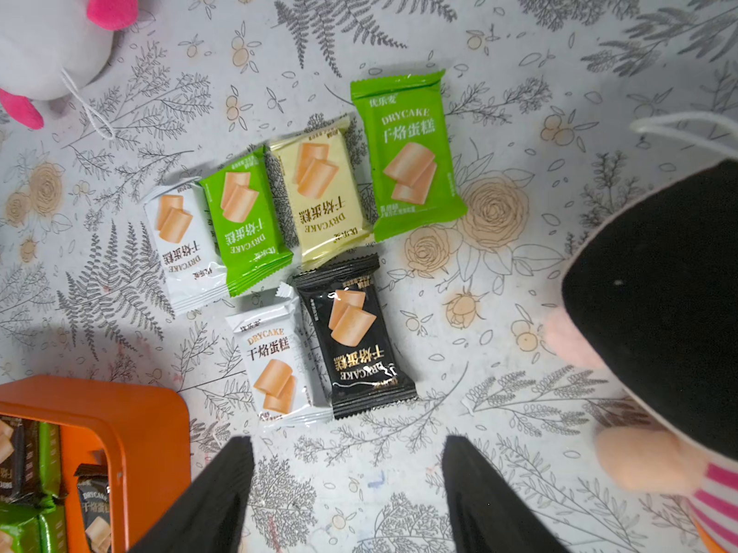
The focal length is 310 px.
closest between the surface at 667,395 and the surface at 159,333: surface at 667,395
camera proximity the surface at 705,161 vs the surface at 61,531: surface at 705,161
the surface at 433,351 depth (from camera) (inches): 7.5
